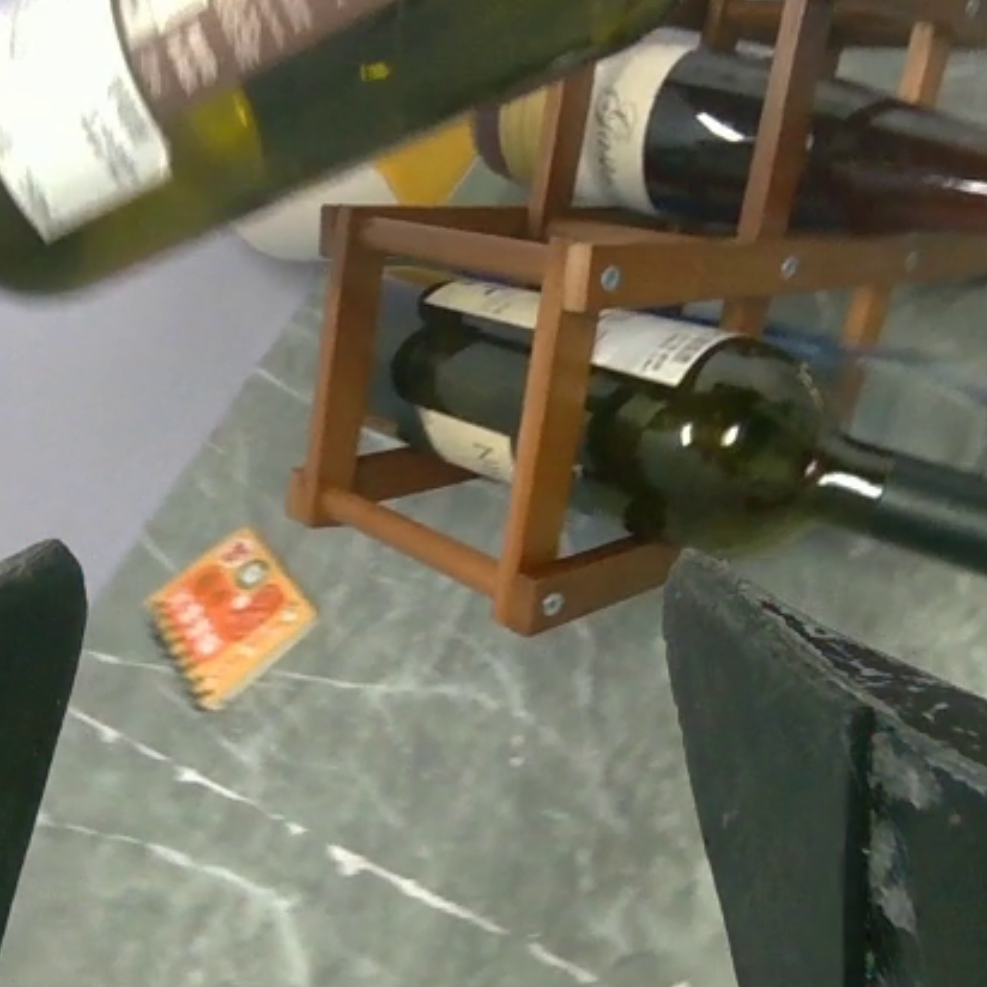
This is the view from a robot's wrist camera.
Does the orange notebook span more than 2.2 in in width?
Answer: yes
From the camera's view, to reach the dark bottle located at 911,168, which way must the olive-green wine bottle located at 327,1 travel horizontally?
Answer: right
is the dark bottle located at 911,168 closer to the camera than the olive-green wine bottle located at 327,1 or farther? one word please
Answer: farther
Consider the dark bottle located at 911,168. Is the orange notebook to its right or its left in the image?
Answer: left
